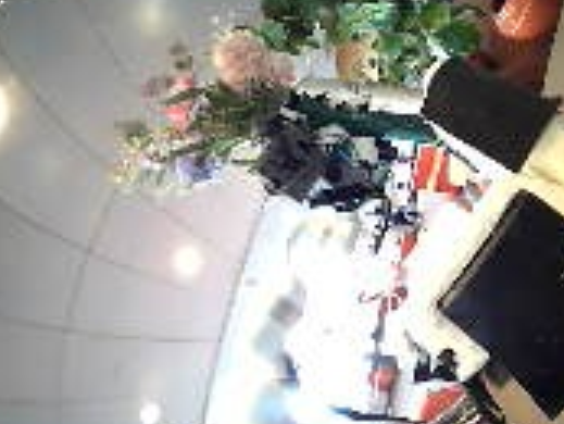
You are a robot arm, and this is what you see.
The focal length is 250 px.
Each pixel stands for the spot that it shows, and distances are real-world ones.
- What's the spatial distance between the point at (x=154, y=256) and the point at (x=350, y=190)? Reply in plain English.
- Around 1.9 m, point to point.
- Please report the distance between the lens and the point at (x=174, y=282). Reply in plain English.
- Estimated at 2.1 m.
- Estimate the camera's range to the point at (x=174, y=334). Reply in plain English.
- I'd estimate 2.1 m.
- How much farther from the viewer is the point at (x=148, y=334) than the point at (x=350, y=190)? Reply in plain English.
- 1.4 m.
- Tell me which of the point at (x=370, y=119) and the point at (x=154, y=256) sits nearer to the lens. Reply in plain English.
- The nearer one is the point at (x=370, y=119).
